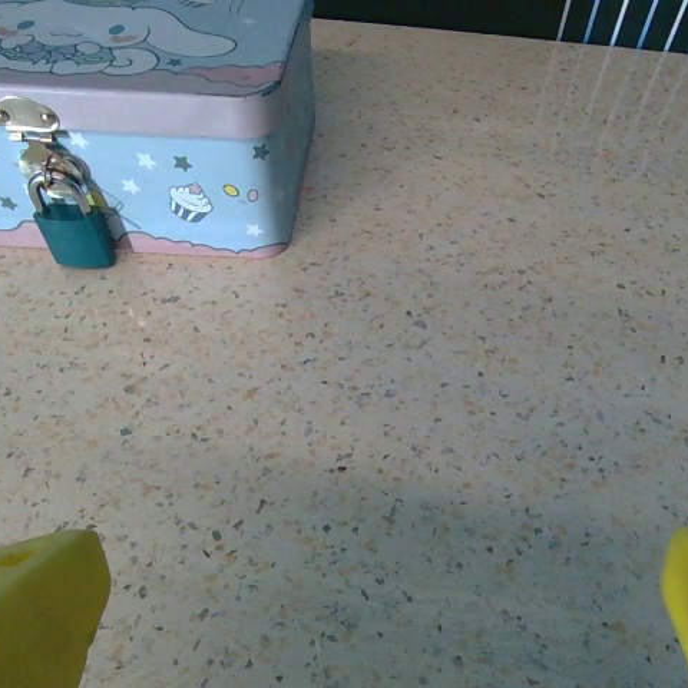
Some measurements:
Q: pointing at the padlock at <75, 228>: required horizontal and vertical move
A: Move the gripper 0.120 m left and 0.018 m up.
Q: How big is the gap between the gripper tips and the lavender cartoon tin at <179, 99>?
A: 0.164 m.
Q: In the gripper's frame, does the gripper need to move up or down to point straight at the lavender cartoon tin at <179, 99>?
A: In the gripper frame, the vertical direction toward the lavender cartoon tin at <179, 99> is up.
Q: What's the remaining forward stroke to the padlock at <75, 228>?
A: Something like 0.150 m.
